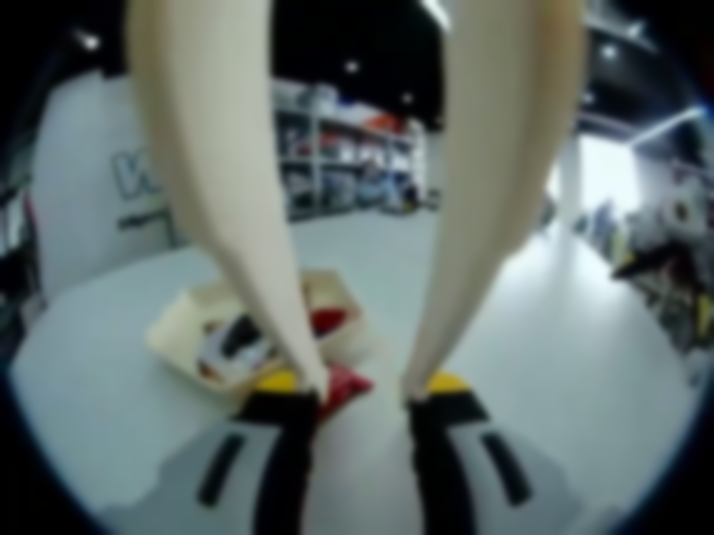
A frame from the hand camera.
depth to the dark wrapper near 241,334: 149 mm
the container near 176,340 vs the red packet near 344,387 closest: the red packet
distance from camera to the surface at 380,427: 115 mm
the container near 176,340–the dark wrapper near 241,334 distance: 81 mm
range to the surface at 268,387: 85 mm
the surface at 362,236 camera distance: 634 mm
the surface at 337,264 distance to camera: 411 mm
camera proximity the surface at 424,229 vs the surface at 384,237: the surface at 384,237
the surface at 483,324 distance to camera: 209 mm
